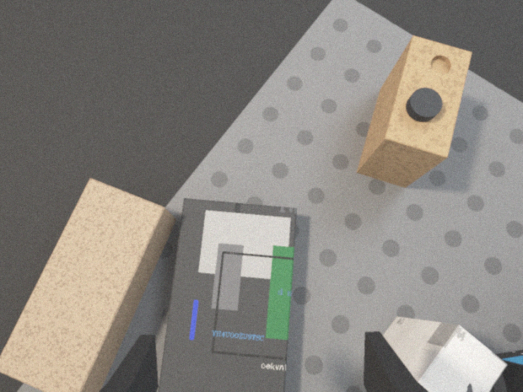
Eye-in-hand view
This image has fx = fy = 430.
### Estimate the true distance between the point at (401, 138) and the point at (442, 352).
10 centimeters

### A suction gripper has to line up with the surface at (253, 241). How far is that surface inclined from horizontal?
0°

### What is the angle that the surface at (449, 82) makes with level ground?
0°

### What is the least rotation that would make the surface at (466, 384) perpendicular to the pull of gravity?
0°

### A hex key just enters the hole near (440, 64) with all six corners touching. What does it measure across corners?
1 centimeter

